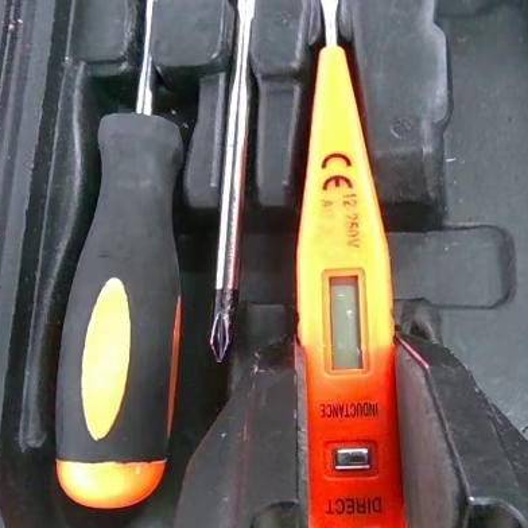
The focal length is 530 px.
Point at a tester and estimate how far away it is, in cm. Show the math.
Pixel: (344, 325)
Opposite edges: (297, 302), (390, 298)
Apparent size = √((390 - 297)² + (302 - 298)²) = 93 px
Real size ≈ 1.6 cm
Depth = focal length × real size / apparent size = 530 × 1.6 / 93 = 9.1 cm
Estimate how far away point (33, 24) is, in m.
0.12
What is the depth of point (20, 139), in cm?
11.1
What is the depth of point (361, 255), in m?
0.09
